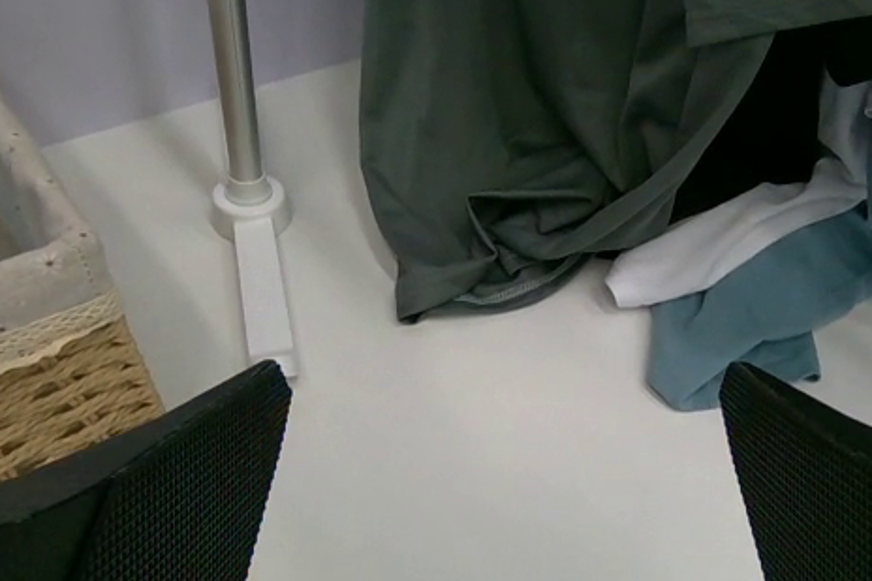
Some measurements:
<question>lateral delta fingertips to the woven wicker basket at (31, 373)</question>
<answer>Left: 0.211 metres.</answer>
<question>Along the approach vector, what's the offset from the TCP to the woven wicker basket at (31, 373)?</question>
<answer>0.095 metres.</answer>
